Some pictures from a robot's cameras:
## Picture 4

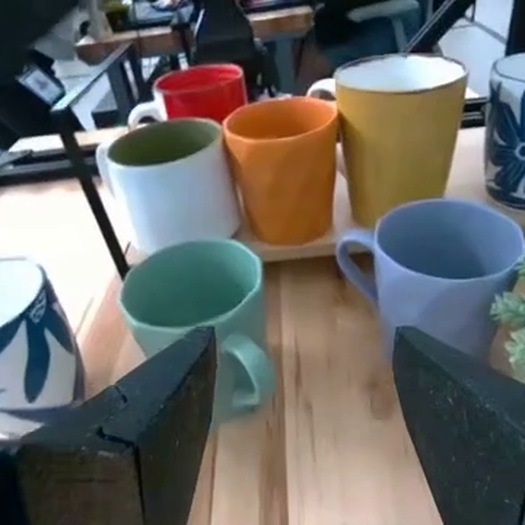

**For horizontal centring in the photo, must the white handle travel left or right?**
right

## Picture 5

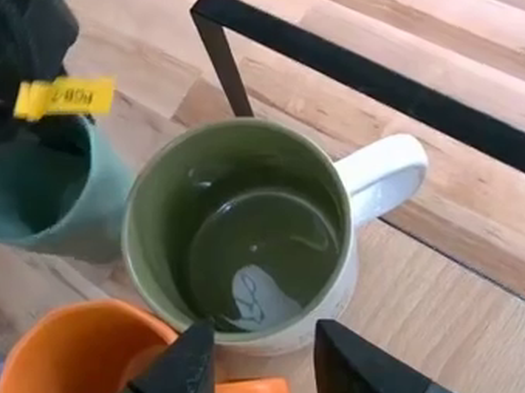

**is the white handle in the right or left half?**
right

